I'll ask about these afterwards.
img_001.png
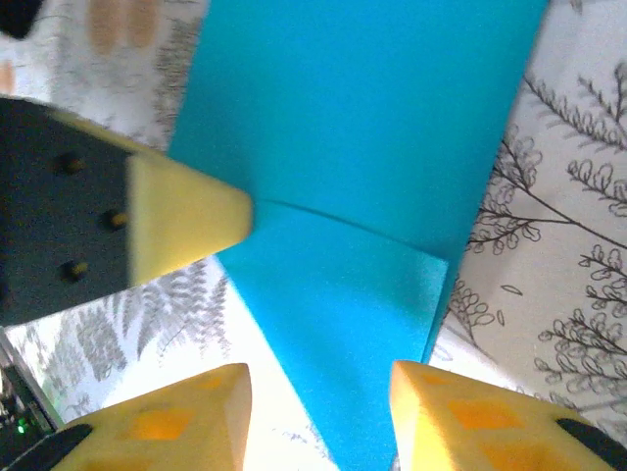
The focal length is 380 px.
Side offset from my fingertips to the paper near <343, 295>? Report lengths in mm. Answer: 8mm right.
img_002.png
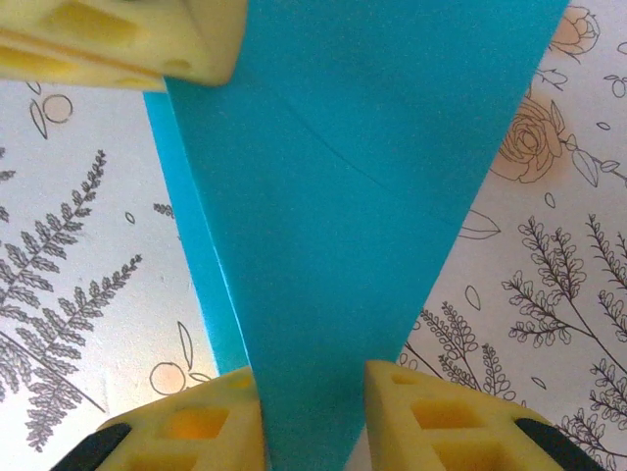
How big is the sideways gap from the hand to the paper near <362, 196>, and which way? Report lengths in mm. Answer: For the paper near <362, 196>: 11mm right.
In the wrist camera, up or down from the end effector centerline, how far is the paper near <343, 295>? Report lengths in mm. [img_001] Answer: About 3mm up.
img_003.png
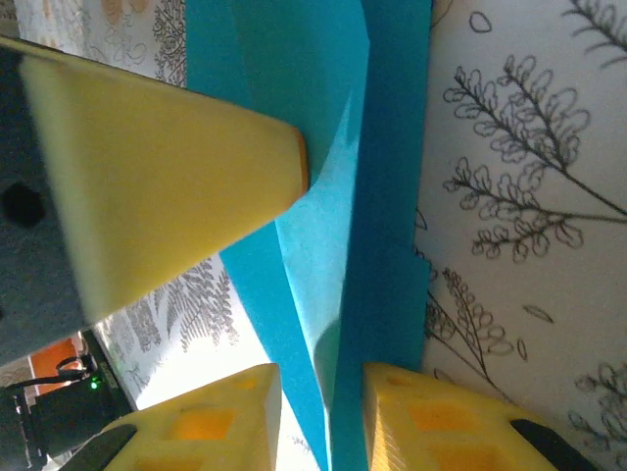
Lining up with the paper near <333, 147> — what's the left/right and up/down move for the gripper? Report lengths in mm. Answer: Translate 3mm right and 53mm up.
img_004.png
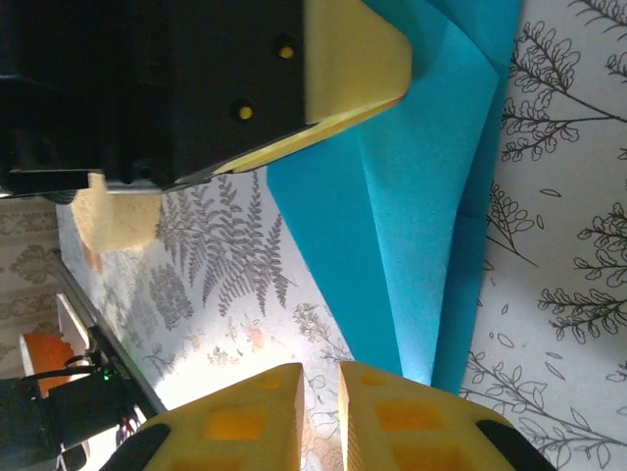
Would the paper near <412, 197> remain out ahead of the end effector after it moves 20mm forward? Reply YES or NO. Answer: YES
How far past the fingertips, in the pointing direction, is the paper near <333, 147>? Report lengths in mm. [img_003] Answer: Roughly 15mm ahead of the tips.
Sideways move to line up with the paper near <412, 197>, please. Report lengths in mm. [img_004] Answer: It comes to 30mm right.
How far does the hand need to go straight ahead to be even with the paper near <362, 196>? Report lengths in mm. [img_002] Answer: That'd be 21mm.
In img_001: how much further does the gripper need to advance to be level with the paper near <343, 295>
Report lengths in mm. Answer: 32mm along the approach axis.
